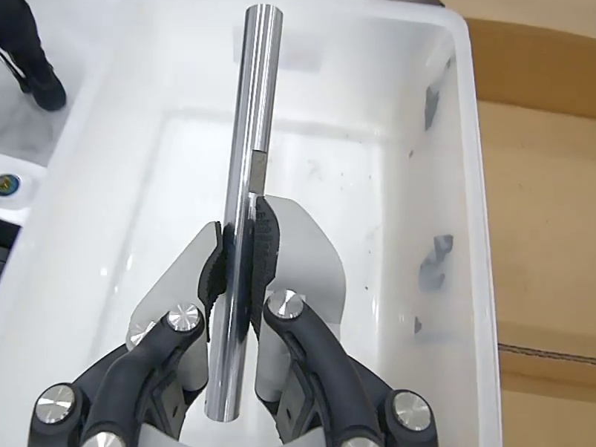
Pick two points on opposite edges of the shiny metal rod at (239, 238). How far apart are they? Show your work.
Physical size ≈ 14.2 cm
Opposite edges: (221, 422), (264, 4)
Size in pixels = √((264 - 221)² + (422 - 4)²) = 420 px
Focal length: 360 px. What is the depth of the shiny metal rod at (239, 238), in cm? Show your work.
Depth = focal length × physical size / size in pixels = 360 × 14.2 / 420 = 12.2 cm
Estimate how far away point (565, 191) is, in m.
0.258
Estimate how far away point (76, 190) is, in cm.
19.3
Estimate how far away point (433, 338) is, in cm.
16.7
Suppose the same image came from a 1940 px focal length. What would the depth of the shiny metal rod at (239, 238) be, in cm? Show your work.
Depth = focal length × physical size / size in pixels = 1940 × 14.2 / 420 = 65.6 cm
